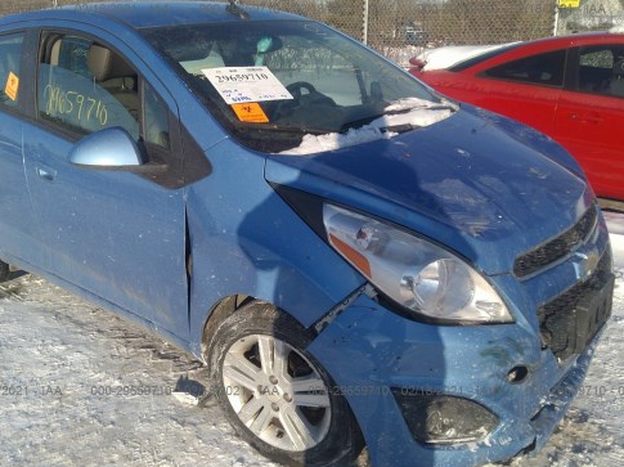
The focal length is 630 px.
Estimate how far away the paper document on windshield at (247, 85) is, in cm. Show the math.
Opposite edges: (201, 70), (293, 97)
Physical size ~ 41.7 cm
Size in the image = sqrt((293 - 201)**2 + (97 - 70)**2) = 96 px
Depth = focal length * physical size / size in the image = 630 * 41.7 / 96 = 273.7 cm
